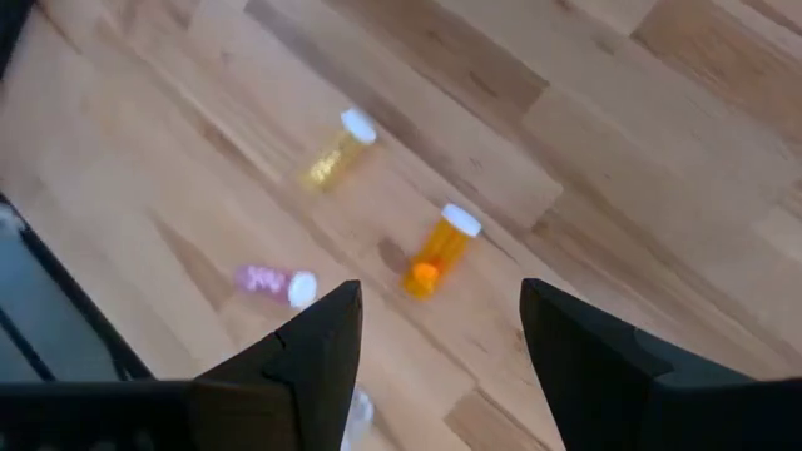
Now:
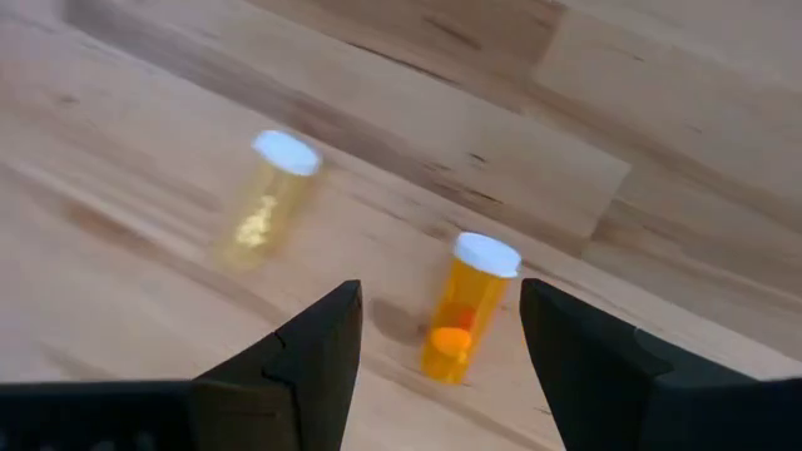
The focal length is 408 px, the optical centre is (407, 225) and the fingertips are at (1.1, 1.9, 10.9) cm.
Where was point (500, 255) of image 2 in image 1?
[469, 223]
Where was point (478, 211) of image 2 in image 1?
[463, 193]
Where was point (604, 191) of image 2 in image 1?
[545, 202]
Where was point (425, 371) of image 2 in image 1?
[403, 294]
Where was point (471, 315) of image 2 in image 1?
[440, 257]
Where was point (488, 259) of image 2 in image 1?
[461, 225]
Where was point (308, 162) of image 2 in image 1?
[370, 136]
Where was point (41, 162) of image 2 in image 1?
[198, 91]
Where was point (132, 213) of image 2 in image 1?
[244, 139]
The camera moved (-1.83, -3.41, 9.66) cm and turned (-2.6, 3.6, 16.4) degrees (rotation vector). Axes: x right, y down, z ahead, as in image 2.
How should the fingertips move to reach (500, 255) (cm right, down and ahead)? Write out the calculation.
In image 1: (469, 223)
Lens distortion: small
With the camera's turn undone = (469, 223) rotated by (2.6, -3.6, -16.4) degrees = (438, 191)
Parallax in y = 191 - 255 = -64 px
Pixels from centre = 191 - 225 = -34 px
Depth = (focal length * move down - pixels from centre * move ahead) / parallax = (408 * (-3.41) - (-34) * 9.66) / (-64) = (-1391.28 - (-328.44)) / (-64) = -1062.84 / (-64) = 16.6 cm
Right of the camera = (x - centre x) * depth / focal length = (500 - 407) * 16.6 / 408 = 3.8 cm
Down from the camera = (y - centre y) * depth / focal length = (255 - 225) * 16.6 / 408 = 1.2 cm
From the fingertips = (right, down, depth) - fingertips = (3.8, 1.2, 16.6) - (1.1, 1.9, 10.9) = (2.7, -0.7, 5.7) cm
Between the fingers? no
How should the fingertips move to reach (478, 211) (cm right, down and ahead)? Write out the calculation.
In image 1: (463, 193)
Lens distortion: small
With the camera's turn undone = (463, 193) rotated by (2.6, -3.6, -16.4) degrees = (424, 164)
Parallax in x = 424 - 478 = -54 px
Pixels from centre = 424 - 407 = 17 px
Depth = (focal length * move right - pixels from centre * move ahead) / parallax = (408 * (-1.83) - 17 * 9.66) / (-54) = (-746.64 - 164.22) / (-54) = -910.86 / (-54) = 16.9 cm
Right of the camera = (x - centre x) * depth / focal length = (478 - 407) * 16.9 / 408 = 2.9 cm
Down from the camera = (y - centre y) * depth / focal length = (211 - 225) * 16.9 / 408 = -0.6 cm
From the fingertips = (right, down, depth) - fingertips = (2.9, -0.6, 16.9) - (1.1, 1.9, 10.9) = (1.8, -2.5, 6.0) cm
Between the fingers? no
